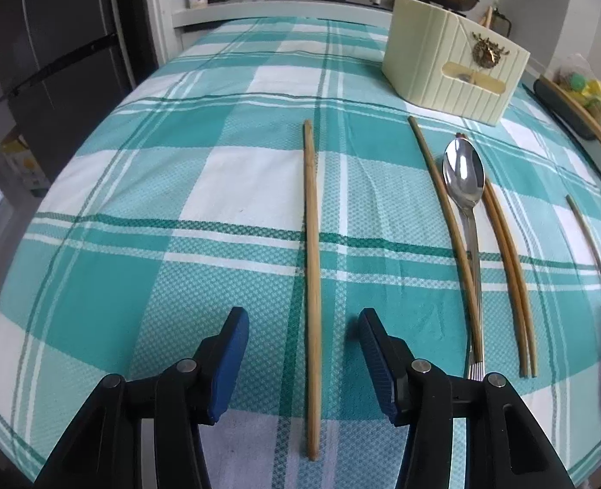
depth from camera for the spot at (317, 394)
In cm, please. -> I'd say 10 cm.
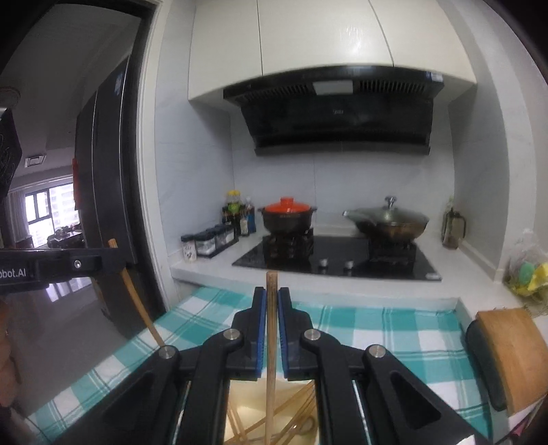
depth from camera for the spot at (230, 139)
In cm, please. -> I'd say 114 cm.
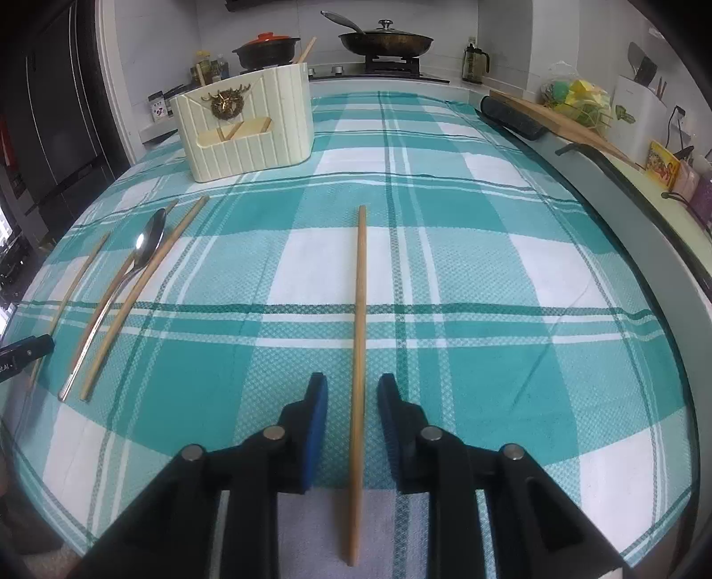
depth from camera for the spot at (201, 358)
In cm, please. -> I'd say 14 cm.
